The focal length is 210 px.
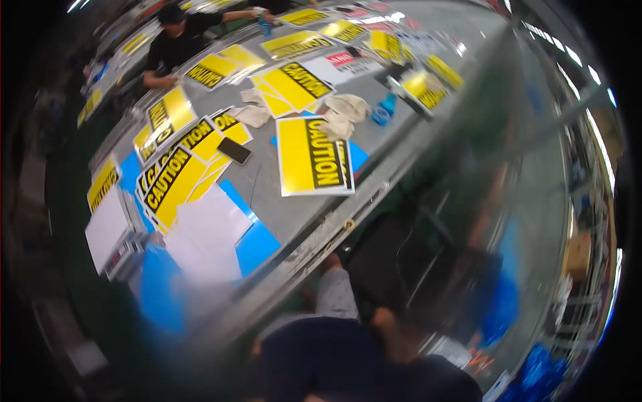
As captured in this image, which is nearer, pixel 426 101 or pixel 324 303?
pixel 324 303

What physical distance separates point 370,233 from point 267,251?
1.971 feet

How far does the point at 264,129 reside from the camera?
84.2 cm

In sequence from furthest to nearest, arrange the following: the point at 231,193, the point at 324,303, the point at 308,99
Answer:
the point at 308,99
the point at 231,193
the point at 324,303

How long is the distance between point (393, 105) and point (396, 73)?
47.4 cm

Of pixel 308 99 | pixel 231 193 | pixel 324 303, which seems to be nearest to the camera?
pixel 324 303

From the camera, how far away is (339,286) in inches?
27.75

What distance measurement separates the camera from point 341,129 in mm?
812

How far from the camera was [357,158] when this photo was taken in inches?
32.89

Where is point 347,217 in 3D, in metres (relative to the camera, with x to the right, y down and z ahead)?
(0.119, 0.056, 0.759)

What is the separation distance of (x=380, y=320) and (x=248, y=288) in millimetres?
496

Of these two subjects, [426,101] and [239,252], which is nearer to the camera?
[239,252]

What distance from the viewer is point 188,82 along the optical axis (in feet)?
2.770

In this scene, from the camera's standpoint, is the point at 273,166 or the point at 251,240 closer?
the point at 251,240

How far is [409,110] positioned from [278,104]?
67.6 cm

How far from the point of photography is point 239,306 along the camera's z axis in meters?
0.626

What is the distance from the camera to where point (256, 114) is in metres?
0.847

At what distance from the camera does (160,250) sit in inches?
26.72

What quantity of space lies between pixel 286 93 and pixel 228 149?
0.381 m

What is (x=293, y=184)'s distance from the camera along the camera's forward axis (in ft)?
2.563

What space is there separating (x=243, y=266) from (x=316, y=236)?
0.297 m

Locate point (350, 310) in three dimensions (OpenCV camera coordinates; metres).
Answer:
(0.117, 0.352, 0.601)

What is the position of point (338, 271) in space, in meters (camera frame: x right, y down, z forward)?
(0.094, 0.277, 0.798)
